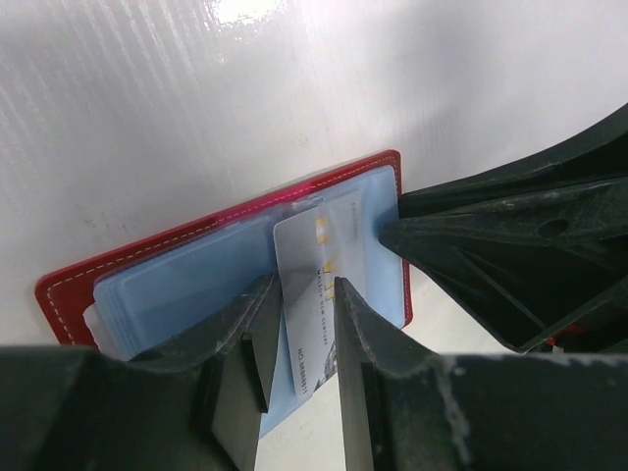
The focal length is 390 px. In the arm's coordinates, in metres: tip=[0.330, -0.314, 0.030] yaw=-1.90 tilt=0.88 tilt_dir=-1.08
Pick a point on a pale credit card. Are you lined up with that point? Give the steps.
Pale credit card: pixel (319, 242)
Where the gripper would land, going straight down: (266, 267)
Gap right in the picture ≈ 0.024 m
Gap up in the picture ≈ 0.008 m
Picture right, in the arm's axes = (cos(yaw), sin(yaw)) = (cos(-1.90), sin(-1.90)) = (-0.323, -0.946)
Picture up, in the arm's axes = (-sin(yaw), cos(yaw)) = (0.946, -0.323)
Move = gap right × picture right + gap up × picture up = 0.024 × (-0.323, -0.946) + 0.008 × (0.946, -0.323) = (0.000, -0.025) m
Goal = tip + move = (0.330, -0.314) + (0.000, -0.025) = (0.330, -0.339) m
Distance to move = √(0.000² + (-0.025)²) = 0.025 m
Lined up (within 0.02 m)? 0.025 ≥ 0.02, so no
